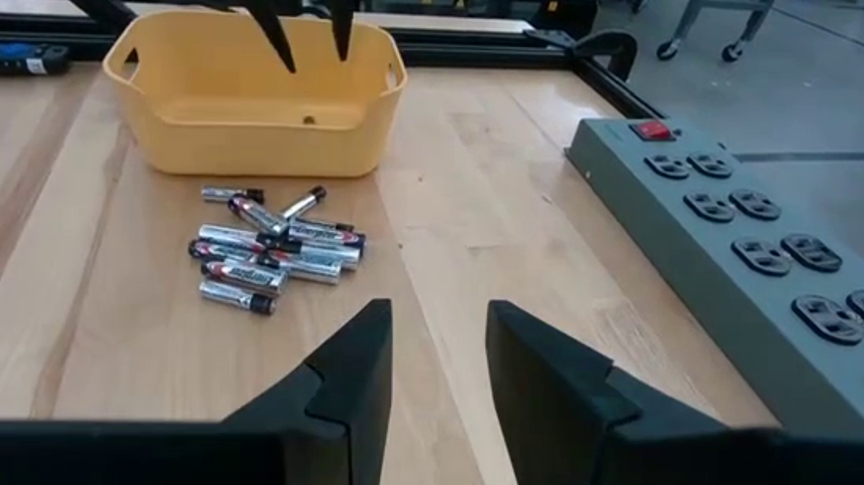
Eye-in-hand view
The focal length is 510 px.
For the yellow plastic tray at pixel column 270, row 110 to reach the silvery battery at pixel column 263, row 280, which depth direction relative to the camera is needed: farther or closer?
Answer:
Closer.
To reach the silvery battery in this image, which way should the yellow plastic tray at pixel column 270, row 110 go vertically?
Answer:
Down.
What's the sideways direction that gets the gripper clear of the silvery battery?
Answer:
Right.
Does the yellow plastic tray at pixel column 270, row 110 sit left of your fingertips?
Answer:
Yes.
